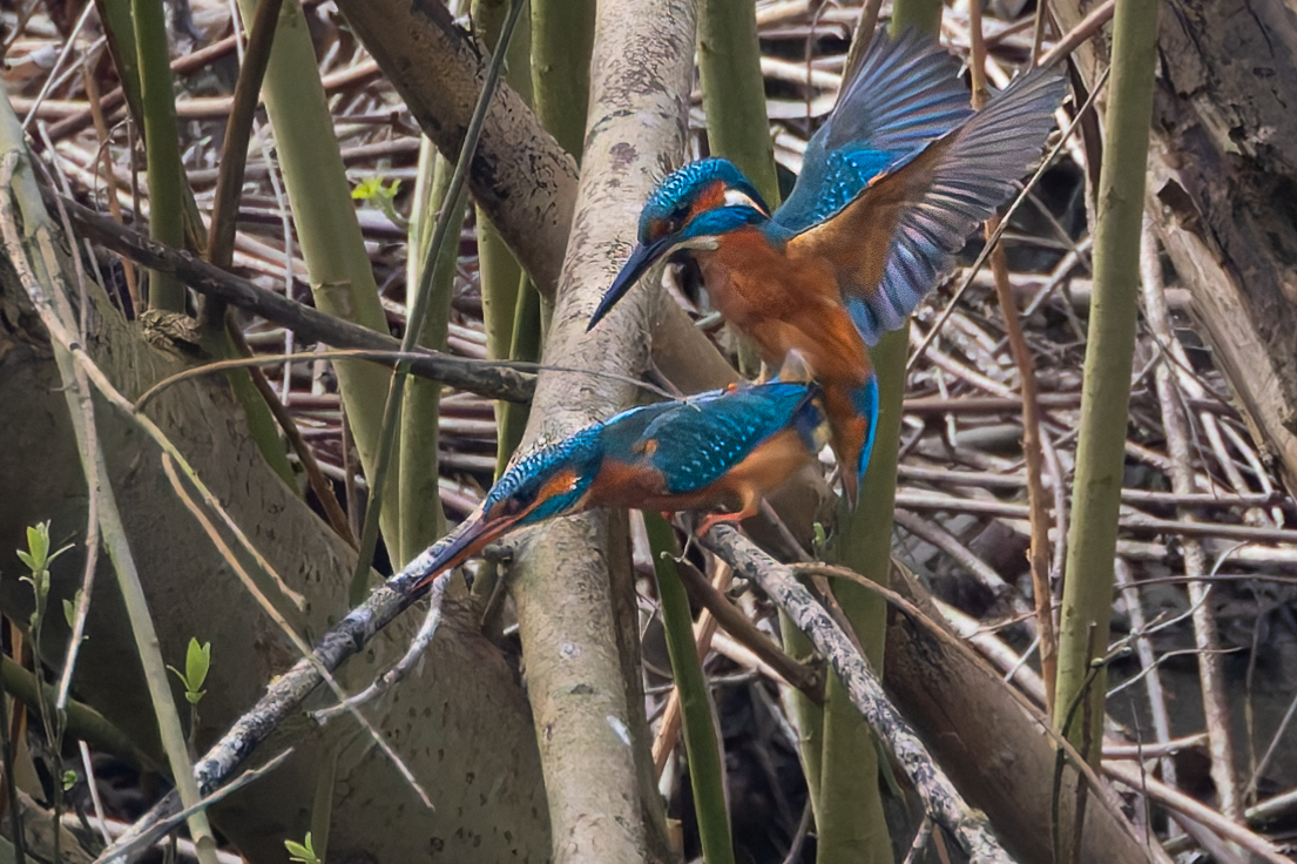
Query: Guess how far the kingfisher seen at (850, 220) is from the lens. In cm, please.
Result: 68.1
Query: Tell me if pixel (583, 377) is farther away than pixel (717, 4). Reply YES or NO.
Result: NO
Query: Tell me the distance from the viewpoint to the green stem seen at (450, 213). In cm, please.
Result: 68.7
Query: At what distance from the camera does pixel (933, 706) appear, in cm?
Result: 92.2
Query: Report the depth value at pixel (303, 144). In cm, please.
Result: 96.0
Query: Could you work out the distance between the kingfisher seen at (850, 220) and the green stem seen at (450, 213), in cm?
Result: 12.3
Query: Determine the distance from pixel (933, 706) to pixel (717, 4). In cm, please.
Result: 30.3
